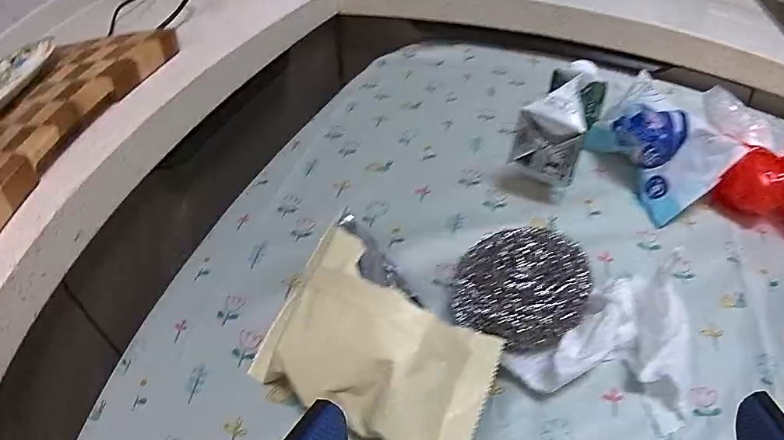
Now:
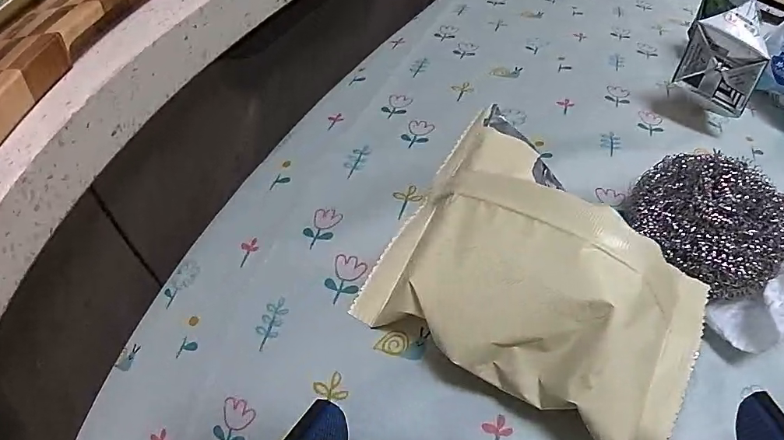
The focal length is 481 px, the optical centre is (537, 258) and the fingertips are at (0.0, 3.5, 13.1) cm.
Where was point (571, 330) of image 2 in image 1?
[372, 381]
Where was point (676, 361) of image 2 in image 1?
[468, 402]
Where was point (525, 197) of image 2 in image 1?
[345, 286]
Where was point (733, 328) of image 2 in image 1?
[536, 373]
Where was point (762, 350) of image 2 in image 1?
[559, 390]
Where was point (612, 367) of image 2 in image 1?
[399, 406]
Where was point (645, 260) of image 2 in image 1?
[422, 327]
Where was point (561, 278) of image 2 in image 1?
[362, 343]
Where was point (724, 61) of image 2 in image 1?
[548, 140]
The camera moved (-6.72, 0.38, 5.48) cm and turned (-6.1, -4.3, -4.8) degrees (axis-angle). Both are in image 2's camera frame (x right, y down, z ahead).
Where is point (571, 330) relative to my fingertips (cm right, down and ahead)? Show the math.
In image 1: (372, 381)
Lens distortion: too large to triangulate
Estimated depth ≈ 13.9 cm
Right of the camera = (x − centre x) × depth ÷ focal length = (571 − 537) × 13.9 ÷ 481 = 1.0 cm
Down from the camera = (y − centre y) × depth ÷ focal length = (330 − 258) × 13.9 ÷ 481 = 2.1 cm
Offset = (right, down, depth) − fingertips = (1.0, 2.1, 13.9) − (0.0, 3.5, 13.1) = (1.0, -1.4, 0.8) cm
If I closed now, would that point be between the fingertips? maybe
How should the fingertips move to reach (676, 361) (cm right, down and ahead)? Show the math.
In image 1: (468, 402)
Lens distortion: small
Without the rotation = (468, 402) rotated by (6.1, 4.3, 4.8) degrees = (496, 342)
Shift in x = 496 − 676 = -180 px
Pixels from centre = 496 − 537 = -41 px
Depth = (focal length × move right − pixels from centre × move ahead) ÷ shift = (481 × (-6.72) − (-41) × 5.48) ÷ (-180) = (-3232.32 − (-224.68)) ÷ (-180) = -3007.64 ÷ (-180) = 16.7 cm
Right of the camera ≈ 5.1 cm
Down from the camera ≈ 3.8 cm
Offset = (right, down, depth) − fingertips = (5.1, 3.8, 16.7) − (0.0, 3.5, 13.1) = (5.1, 0.3, 3.6) cm
If I closed now, would that point be between the fingertips? no
